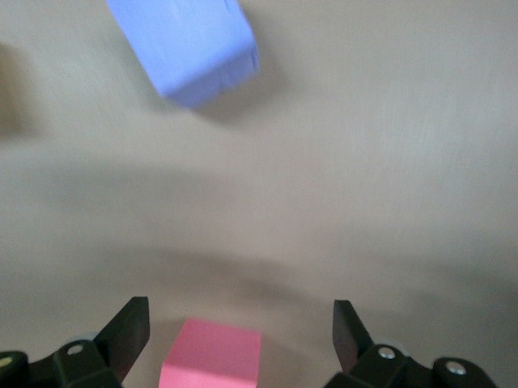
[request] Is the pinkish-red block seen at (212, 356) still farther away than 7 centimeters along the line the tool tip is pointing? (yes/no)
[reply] no
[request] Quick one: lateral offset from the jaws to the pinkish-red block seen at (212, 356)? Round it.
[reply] left by 2 centimeters
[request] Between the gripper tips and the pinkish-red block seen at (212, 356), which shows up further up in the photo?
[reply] the gripper tips
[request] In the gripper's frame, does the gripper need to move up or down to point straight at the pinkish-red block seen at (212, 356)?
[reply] down
